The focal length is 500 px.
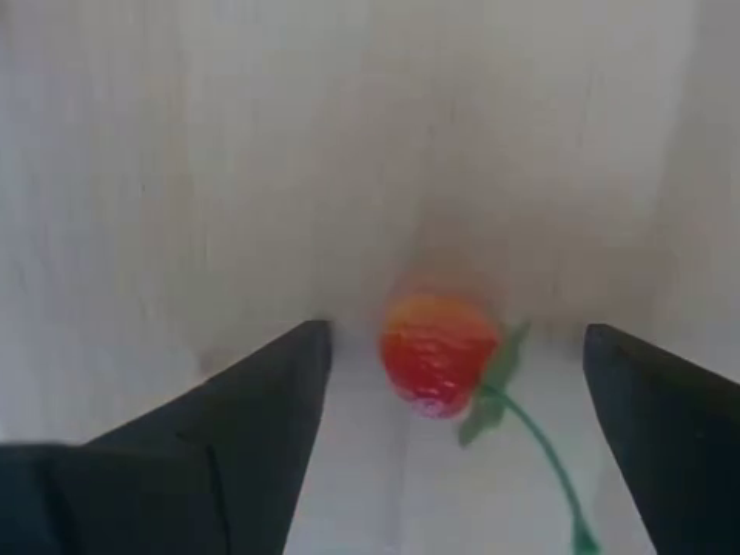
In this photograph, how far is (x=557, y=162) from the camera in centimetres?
9.4

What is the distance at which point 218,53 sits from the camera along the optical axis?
92mm

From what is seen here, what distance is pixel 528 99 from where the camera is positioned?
0.300 ft

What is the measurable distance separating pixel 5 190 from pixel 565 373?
11.9cm

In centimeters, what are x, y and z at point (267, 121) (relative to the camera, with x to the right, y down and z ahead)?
(-1.9, -2.9, 9.5)

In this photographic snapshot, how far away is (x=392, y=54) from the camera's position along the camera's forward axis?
9.1cm

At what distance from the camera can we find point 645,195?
0.10 metres

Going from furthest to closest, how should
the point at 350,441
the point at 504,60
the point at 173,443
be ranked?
the point at 350,441, the point at 504,60, the point at 173,443

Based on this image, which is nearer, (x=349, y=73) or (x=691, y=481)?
(x=691, y=481)

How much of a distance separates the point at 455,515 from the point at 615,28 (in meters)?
0.11

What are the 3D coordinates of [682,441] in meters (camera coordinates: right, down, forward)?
(0.046, 0.024, 0.069)

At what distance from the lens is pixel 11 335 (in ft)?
0.36

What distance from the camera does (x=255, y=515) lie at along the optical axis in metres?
0.07

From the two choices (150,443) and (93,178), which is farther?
(93,178)

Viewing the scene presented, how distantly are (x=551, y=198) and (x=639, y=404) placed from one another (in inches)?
1.63

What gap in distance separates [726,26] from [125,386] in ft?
0.46

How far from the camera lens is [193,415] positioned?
69mm

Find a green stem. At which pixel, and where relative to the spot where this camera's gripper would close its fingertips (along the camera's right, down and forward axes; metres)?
(552,457), offset (0.023, 0.023, 0.005)
